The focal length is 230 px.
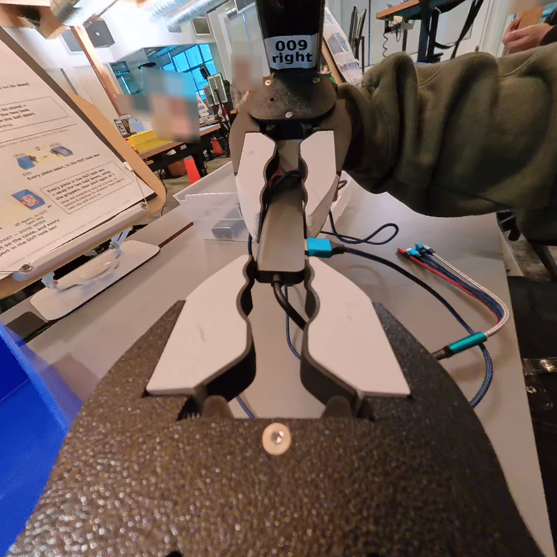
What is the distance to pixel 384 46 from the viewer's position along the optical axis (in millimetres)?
4361

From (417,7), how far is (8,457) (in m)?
3.274

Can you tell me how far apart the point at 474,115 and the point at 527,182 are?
0.270 feet

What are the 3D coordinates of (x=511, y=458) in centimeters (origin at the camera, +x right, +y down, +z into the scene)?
(14.9, 11.5, 14.9)

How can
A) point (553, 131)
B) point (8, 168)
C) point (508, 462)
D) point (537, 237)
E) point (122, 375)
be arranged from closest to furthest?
point (122, 375) < point (508, 462) < point (553, 131) < point (537, 237) < point (8, 168)

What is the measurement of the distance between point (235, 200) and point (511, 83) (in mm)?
331

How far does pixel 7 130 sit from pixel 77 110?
111mm

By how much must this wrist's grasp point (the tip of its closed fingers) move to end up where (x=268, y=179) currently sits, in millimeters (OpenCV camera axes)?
(-8, -69, 45)

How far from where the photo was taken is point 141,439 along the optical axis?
5.2 centimetres

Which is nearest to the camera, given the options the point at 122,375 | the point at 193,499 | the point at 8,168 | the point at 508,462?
the point at 193,499

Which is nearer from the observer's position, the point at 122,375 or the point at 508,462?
the point at 122,375

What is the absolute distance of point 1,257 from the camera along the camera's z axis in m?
0.300

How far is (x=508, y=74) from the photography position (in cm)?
21.5

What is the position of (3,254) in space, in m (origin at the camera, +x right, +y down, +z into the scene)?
(-0.356, -0.031, 0.302)

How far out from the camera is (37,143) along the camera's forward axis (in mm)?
358

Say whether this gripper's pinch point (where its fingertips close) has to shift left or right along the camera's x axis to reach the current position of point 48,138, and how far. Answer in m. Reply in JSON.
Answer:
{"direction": "left", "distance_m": 0.362}

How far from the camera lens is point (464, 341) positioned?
18.4cm

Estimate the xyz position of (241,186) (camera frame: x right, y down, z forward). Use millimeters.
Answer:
(-28, -70, 178)

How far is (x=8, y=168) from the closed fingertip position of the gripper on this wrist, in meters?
0.447

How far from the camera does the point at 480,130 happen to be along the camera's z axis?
8.65 inches

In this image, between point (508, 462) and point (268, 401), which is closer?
point (508, 462)

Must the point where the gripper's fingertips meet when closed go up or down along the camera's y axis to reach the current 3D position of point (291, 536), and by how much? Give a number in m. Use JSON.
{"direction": "down", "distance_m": 0.052}

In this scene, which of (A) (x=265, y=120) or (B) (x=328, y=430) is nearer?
(B) (x=328, y=430)

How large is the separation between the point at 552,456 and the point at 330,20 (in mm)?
1495

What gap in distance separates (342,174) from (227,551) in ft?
1.873

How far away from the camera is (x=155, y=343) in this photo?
2.94 inches

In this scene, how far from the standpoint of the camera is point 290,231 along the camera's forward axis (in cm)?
15.2
